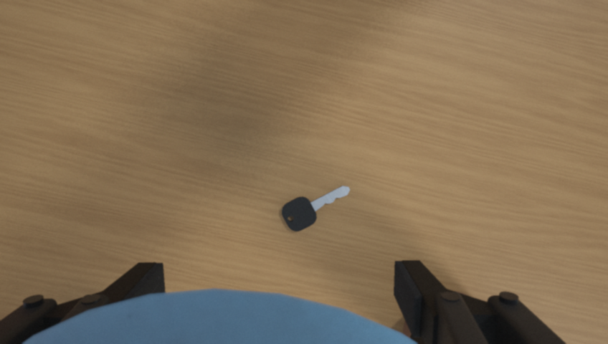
Q1. Quick one: depth of pixel (178,20) in mm?
A1. 231 millimeters

Q2. What's the camera depth reading for the key at pixel (308,208) in mm?
A2. 251 millimeters

Q3. How far into the scene is pixel (531,251), counting from the camera in mm?
A3. 265 millimeters

Q4. Is it pixel (558,323) or pixel (30,5) that's farther from the camera?
A4. pixel (558,323)

Q5. pixel (310,145) further than 600 millimeters from cam
(Y/N)
A5. N

Q6. how far away is pixel (170,245) from the camera in this shot
Report lengths in mm.
A6. 256 millimeters

Q7. What's the distance from my viewpoint to pixel (291,92) in mm?
A7. 241 millimeters

